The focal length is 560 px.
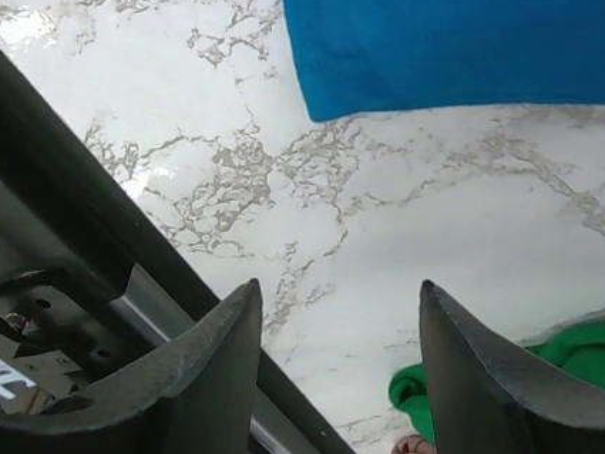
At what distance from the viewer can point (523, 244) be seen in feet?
0.681

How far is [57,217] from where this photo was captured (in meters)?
0.229

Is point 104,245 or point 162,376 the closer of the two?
point 162,376

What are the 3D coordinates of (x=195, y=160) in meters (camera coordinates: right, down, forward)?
(-0.037, -0.023, 0.197)

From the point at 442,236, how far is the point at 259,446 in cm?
20.2

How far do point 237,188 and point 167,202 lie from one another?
0.029m

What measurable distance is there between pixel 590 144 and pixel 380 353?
0.141 meters

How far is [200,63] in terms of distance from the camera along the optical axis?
170 millimetres

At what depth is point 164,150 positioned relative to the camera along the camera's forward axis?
19.5 cm

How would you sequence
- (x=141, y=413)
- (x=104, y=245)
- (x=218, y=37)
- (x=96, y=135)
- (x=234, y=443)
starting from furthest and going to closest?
(x=104, y=245) → (x=96, y=135) → (x=218, y=37) → (x=234, y=443) → (x=141, y=413)

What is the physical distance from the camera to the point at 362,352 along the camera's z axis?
0.269 m

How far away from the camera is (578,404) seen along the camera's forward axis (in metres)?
0.069

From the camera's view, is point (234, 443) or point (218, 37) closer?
point (234, 443)

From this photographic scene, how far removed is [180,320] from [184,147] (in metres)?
0.118

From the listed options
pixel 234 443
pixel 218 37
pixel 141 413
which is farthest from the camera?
pixel 218 37

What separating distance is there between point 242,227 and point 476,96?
10.1 cm

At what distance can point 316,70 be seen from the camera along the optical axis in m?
0.163

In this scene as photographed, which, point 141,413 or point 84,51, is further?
point 84,51

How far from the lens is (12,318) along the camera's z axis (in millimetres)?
264

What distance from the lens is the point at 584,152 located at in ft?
0.578

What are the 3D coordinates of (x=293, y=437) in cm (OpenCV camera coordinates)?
(-0.5, 13.3, 35.2)

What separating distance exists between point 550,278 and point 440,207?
61mm

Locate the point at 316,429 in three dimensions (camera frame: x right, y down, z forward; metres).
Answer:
(0.009, 0.127, 0.350)
